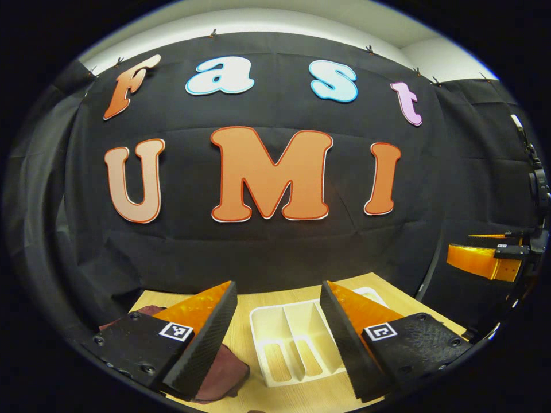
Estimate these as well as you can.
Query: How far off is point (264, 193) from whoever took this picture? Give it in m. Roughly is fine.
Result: Approximately 0.53 m
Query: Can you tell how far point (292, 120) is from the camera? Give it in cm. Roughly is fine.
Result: Approximately 50 cm
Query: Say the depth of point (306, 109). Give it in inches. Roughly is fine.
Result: Approximately 19 in
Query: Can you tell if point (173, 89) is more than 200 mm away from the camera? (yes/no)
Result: Yes
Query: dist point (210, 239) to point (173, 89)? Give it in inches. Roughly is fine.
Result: Approximately 23 in
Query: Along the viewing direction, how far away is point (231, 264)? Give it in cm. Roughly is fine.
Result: Approximately 58 cm
